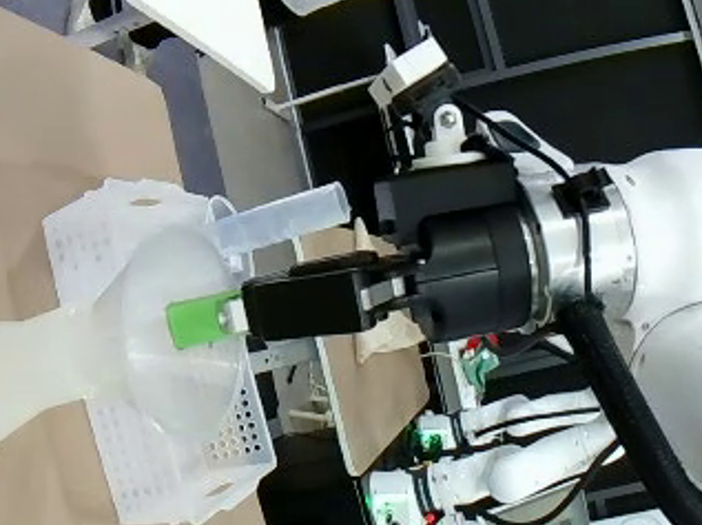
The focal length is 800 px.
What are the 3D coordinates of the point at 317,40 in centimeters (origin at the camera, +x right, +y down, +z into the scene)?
(-22.3, -139.3, 492.6)

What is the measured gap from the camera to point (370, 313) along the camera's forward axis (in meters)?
0.359

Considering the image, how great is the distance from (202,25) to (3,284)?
724mm

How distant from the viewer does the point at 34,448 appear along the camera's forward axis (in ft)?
1.824

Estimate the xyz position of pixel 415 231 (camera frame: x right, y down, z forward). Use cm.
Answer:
(3.1, -1.5, 38.7)

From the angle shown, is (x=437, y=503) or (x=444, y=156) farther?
(x=437, y=503)

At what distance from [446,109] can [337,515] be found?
1596 mm

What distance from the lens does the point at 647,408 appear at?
344 mm

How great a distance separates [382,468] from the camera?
209.5 centimetres

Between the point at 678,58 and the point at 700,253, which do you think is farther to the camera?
the point at 678,58

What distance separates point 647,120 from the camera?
4.454m

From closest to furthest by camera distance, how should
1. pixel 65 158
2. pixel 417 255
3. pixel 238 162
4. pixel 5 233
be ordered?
pixel 417 255 < pixel 5 233 < pixel 65 158 < pixel 238 162

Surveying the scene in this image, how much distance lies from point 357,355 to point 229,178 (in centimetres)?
194.1

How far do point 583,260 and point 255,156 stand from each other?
390.1 cm

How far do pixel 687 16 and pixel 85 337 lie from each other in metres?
4.756

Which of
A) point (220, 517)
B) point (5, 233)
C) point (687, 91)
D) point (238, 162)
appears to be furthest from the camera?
point (687, 91)

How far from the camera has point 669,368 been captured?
14.51 inches

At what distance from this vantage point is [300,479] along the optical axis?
75.73 inches

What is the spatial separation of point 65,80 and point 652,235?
1.908ft

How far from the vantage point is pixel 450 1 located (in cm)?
474.7

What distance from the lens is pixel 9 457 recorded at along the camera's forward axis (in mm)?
524

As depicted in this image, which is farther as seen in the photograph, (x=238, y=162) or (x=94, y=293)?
(x=238, y=162)

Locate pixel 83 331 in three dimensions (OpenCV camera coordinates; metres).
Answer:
(-0.128, 0.030, 0.367)
